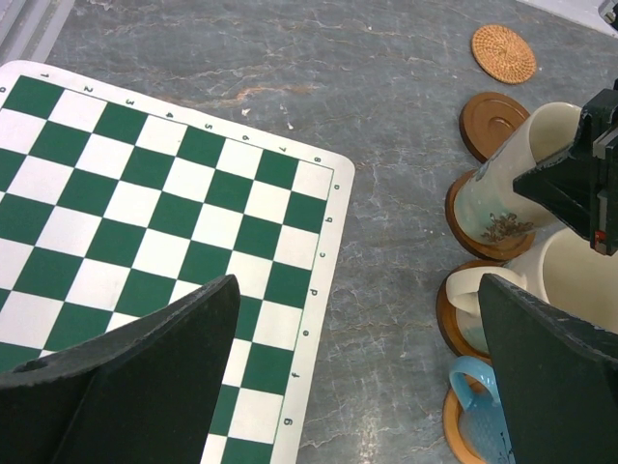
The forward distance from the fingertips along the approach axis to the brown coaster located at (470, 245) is 7.5 in.
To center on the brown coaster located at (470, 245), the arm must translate right.
